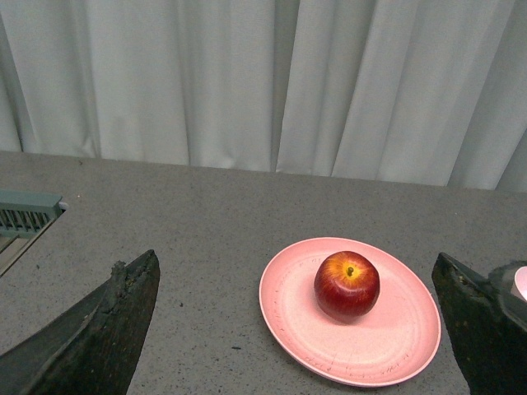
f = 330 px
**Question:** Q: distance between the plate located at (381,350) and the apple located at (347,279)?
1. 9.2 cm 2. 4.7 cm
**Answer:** 1. 9.2 cm

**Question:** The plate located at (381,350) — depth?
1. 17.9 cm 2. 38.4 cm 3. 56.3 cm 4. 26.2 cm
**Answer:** 2. 38.4 cm

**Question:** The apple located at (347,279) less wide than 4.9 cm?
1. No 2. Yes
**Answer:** 1. No

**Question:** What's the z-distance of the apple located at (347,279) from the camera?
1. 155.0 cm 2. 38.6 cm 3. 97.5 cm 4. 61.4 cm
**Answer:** 2. 38.6 cm

